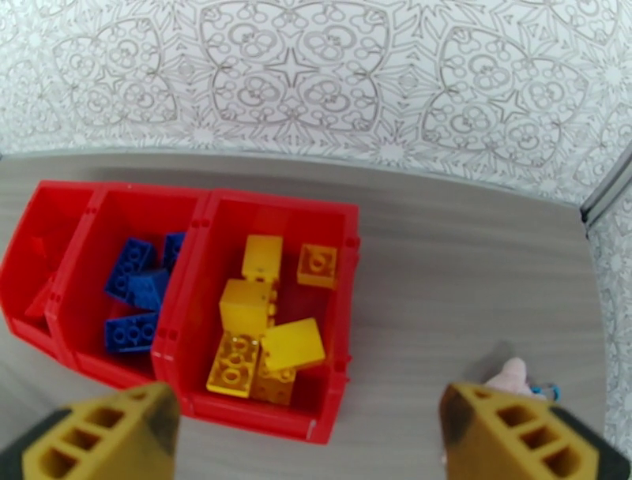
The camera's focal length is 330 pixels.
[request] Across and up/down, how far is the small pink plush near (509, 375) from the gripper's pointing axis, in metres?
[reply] right 0.167 / down 0.120
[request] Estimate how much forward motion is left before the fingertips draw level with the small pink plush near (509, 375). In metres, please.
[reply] 0.090
